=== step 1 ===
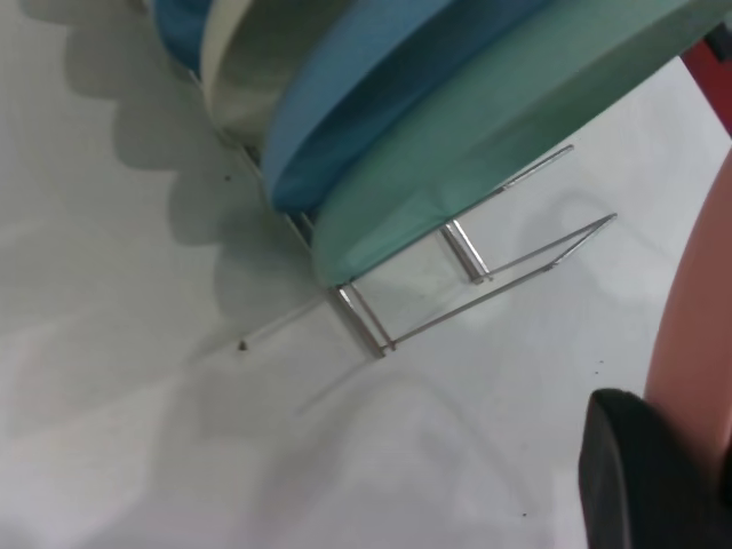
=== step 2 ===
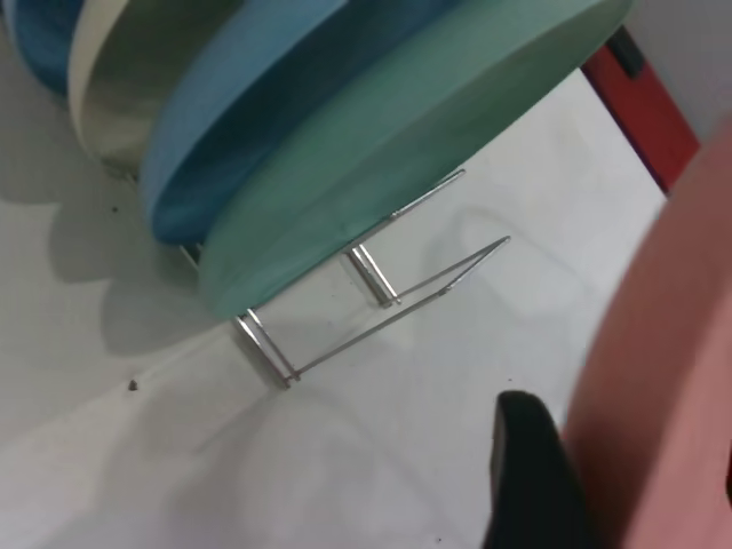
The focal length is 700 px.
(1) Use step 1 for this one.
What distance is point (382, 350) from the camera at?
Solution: Its depth is about 35.2 cm.
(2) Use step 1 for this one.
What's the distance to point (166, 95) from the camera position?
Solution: It's 32.5 cm away.
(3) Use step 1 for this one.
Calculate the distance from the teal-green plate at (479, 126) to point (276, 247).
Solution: About 16.0 cm.
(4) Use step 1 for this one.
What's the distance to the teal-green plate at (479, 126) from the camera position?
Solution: That's 19.7 cm.
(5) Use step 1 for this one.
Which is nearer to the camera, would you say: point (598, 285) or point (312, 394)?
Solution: The nearer one is point (312, 394).
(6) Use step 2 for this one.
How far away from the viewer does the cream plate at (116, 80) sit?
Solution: It's roughly 27.3 cm from the lens.
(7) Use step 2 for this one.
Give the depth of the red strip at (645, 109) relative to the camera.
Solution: Roughly 152.9 cm.
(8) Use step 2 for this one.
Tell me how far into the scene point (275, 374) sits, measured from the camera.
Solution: Roughly 34.2 cm from the viewpoint.
